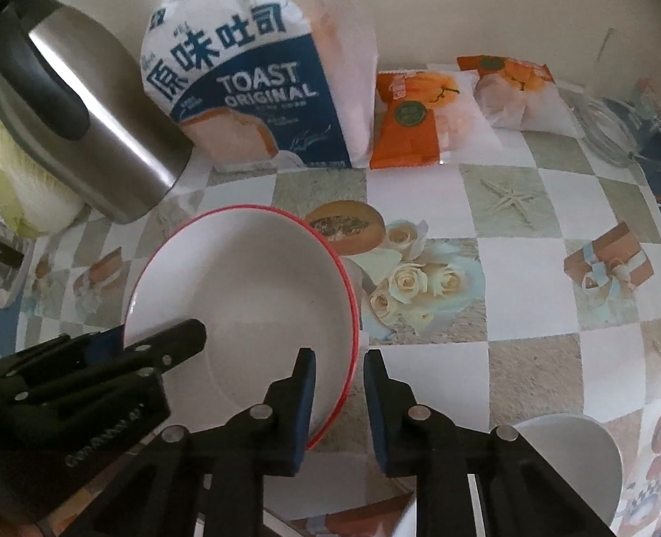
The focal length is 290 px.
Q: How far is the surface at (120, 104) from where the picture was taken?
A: approximately 15.6 cm
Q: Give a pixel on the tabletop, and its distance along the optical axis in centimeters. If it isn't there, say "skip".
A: (521, 278), 14.6 cm
